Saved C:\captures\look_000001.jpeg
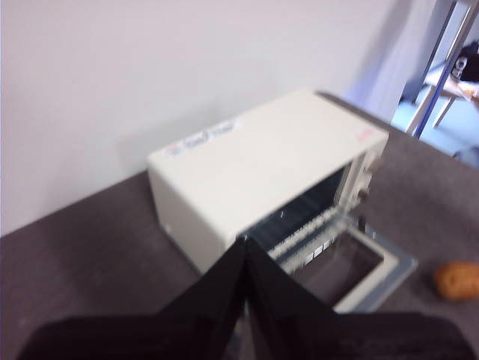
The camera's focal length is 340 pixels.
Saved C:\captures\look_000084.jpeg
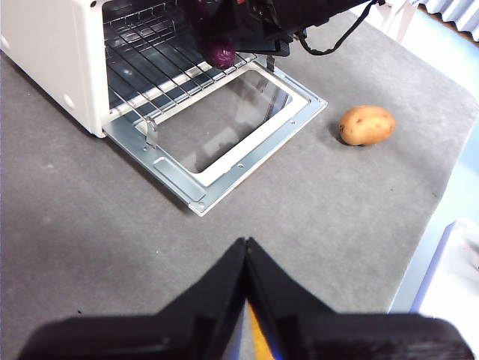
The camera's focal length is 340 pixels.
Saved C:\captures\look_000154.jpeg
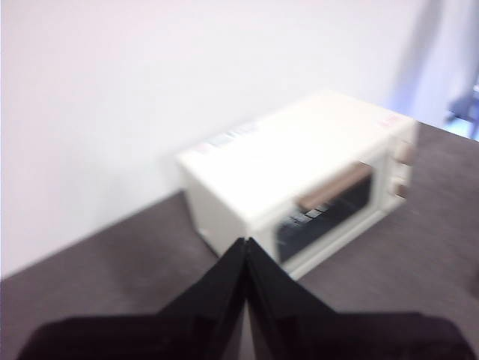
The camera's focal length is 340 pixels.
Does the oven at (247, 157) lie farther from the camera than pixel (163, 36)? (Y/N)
N.
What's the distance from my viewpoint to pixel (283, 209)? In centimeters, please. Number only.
47
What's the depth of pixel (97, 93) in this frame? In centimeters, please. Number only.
62
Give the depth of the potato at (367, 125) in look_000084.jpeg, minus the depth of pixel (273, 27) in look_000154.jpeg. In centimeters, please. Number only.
-26
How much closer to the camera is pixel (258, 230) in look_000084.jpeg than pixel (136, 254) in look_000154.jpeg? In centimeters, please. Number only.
25
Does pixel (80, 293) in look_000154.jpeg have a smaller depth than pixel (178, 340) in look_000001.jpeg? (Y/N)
N.
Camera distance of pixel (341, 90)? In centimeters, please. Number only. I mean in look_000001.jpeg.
120
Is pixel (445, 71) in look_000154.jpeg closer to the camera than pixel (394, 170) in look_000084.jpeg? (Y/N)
N.
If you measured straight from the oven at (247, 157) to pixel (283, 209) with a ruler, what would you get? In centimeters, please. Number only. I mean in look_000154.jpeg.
11
